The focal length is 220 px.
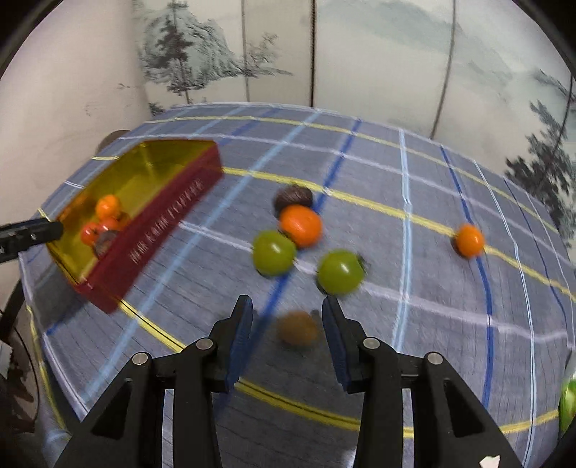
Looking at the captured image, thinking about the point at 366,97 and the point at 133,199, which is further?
the point at 366,97

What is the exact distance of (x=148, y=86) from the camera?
1.155 m

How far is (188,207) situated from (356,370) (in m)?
0.233

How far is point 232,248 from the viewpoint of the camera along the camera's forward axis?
204 millimetres

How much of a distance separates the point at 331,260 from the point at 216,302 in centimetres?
9.6

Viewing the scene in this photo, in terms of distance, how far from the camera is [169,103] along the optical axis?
1234 millimetres

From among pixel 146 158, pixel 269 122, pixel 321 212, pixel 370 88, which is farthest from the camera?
pixel 370 88

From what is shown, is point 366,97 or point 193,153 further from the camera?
point 366,97

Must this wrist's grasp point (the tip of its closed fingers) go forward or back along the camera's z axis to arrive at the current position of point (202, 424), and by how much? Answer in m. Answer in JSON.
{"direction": "back", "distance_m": 0.089}

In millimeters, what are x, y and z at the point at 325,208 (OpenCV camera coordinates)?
(44, -39, 237)

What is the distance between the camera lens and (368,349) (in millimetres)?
71

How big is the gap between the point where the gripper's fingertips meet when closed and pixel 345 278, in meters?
0.048

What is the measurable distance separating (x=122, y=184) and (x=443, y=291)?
45.7cm

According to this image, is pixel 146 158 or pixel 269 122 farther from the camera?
pixel 269 122

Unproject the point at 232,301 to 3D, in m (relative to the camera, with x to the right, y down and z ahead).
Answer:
(-0.042, 0.046, 0.169)

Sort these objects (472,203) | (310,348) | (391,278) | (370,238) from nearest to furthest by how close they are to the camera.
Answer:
1. (310,348)
2. (391,278)
3. (370,238)
4. (472,203)

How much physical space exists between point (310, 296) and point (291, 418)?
9.6 centimetres

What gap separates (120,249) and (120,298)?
4.9 cm

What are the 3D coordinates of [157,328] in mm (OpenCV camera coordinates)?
(-106, 69, 151)

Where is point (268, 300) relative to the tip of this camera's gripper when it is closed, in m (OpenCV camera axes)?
(-0.015, 0.008, 0.041)

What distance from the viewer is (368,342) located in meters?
0.075

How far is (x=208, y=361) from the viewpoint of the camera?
6.8cm

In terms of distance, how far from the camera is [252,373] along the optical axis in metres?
0.133

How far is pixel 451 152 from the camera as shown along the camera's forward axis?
374 millimetres

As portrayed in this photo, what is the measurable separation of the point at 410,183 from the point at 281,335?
0.891 feet

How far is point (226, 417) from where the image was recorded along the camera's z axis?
111 mm

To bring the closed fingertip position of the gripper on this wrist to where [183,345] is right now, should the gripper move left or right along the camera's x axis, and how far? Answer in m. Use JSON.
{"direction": "left", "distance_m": 0.079}
